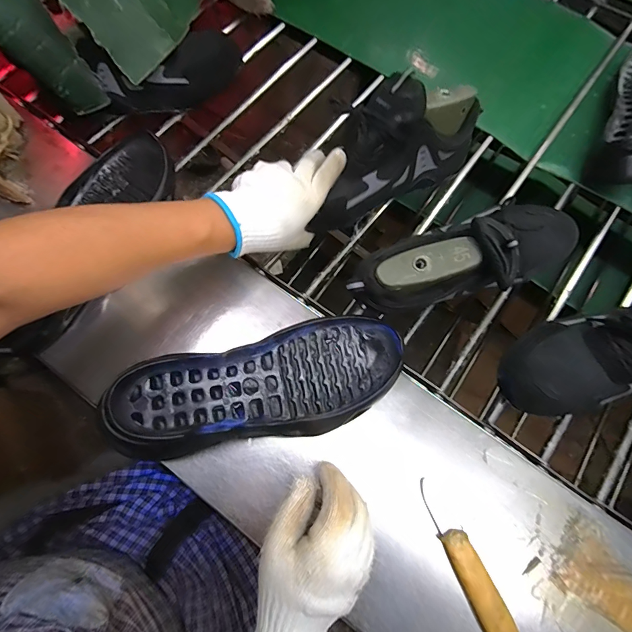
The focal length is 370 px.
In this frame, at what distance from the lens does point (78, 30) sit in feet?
1.60

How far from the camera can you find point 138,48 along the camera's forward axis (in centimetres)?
49.6

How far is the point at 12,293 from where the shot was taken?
0.877 feet

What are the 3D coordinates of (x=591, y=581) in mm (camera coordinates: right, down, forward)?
(276, 265, 373)

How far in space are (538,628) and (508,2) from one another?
38.02 inches

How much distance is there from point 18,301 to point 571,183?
711 millimetres

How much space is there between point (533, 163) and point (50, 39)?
0.69 meters

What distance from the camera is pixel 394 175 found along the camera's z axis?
1.567 ft

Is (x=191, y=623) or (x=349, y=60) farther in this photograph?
(x=349, y=60)

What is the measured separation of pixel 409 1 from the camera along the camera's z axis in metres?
0.68

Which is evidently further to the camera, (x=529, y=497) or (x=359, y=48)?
(x=359, y=48)

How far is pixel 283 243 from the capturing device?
1.490 feet

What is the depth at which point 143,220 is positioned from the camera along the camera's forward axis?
0.34 meters

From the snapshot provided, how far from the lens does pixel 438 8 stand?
0.68 metres

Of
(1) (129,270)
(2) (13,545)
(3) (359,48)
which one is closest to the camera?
(1) (129,270)

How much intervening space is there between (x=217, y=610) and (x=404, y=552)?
0.864 feet

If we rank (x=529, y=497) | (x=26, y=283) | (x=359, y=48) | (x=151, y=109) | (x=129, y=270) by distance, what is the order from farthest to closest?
(x=359, y=48), (x=151, y=109), (x=529, y=497), (x=129, y=270), (x=26, y=283)

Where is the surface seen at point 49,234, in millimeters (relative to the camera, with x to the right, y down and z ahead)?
(-201, -62, 282)

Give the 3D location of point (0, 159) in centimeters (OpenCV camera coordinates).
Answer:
(-42.6, -21.1, 50.4)

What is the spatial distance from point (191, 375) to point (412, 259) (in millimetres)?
267

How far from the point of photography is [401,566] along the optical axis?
0.37 meters

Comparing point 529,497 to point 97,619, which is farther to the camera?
point 529,497

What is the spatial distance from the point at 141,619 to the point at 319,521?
190mm
